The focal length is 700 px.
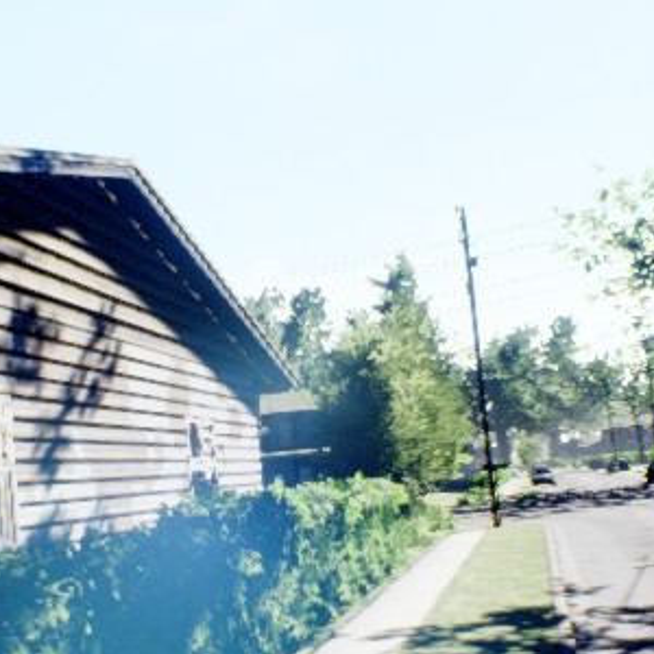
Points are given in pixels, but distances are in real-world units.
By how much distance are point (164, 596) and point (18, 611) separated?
212 cm

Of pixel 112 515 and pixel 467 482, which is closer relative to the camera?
pixel 112 515

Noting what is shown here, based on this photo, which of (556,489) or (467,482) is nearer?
(556,489)

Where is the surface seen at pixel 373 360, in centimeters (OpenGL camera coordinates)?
(119, -102, -1916)

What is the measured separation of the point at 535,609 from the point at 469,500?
99.6 ft

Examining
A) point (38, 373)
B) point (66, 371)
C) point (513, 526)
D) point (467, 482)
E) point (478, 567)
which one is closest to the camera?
point (38, 373)

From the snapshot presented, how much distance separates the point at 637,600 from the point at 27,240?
10.7 meters

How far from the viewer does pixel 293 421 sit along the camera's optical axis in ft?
183

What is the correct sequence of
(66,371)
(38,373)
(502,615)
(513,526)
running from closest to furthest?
(38,373) → (66,371) → (502,615) → (513,526)

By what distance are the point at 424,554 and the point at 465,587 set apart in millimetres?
5829

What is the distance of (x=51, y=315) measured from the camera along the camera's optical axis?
792 centimetres

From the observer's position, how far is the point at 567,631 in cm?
923

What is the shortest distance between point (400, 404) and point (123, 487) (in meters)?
10.9

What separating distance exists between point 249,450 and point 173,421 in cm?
302

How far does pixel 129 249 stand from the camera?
10.00 meters

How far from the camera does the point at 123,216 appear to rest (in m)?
10.00

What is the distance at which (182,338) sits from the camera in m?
11.1

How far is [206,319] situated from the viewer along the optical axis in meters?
12.1

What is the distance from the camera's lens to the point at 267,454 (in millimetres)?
51211

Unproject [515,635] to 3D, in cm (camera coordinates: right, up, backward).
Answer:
(252, -416, -915)

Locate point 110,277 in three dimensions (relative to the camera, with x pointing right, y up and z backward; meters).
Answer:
(-2.93, 0.63, -9.34)

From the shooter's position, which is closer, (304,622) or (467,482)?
(304,622)

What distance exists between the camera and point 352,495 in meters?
13.0
